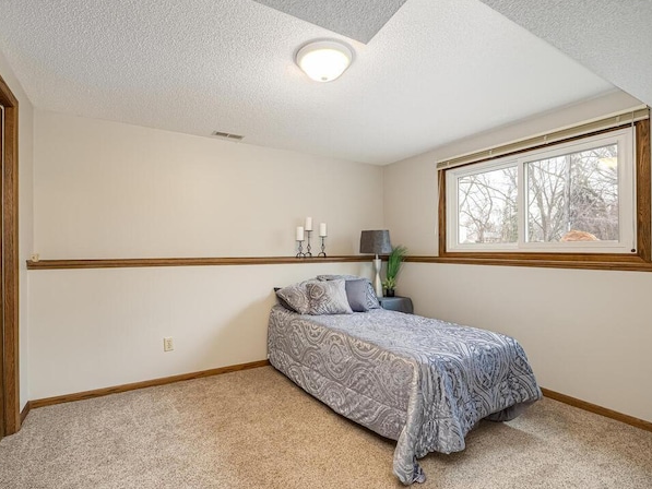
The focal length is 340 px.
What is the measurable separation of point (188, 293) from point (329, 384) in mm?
1517

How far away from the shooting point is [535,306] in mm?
2758

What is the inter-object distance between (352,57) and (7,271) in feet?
7.76

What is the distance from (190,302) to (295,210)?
1431mm

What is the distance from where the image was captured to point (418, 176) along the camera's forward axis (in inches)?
152

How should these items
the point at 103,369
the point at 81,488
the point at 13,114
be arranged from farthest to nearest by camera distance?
the point at 103,369
the point at 13,114
the point at 81,488

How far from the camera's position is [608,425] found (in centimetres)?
223

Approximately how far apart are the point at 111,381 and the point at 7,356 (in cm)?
83

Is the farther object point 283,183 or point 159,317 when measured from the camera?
point 283,183

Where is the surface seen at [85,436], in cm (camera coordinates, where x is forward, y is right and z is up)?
(204, -146, -117)

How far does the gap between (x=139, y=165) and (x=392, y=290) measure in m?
2.83

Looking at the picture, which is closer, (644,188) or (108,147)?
(644,188)

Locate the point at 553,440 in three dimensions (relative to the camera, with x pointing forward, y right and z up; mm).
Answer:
(2038, 1327, -1149)

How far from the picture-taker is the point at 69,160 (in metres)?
2.66

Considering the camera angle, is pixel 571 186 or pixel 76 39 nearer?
pixel 76 39

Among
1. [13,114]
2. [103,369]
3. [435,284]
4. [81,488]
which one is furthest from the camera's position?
[435,284]

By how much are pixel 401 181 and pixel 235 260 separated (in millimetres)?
2135

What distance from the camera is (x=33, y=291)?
2439mm

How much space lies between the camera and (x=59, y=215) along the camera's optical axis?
2620 millimetres

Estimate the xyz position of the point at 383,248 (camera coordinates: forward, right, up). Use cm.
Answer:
(371, 62, -4)

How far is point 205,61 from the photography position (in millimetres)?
1939

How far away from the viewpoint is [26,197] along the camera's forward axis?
92.2 inches

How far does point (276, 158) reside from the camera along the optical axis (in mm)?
3626
